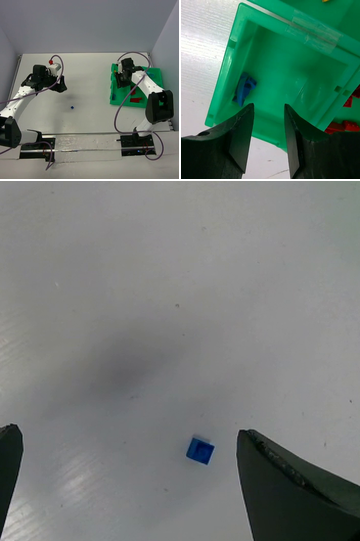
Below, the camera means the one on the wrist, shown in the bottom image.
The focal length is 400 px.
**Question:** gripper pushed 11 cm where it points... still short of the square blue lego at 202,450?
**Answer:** no

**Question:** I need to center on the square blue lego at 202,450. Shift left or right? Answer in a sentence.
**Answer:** It's right for the square blue lego at 202,450.

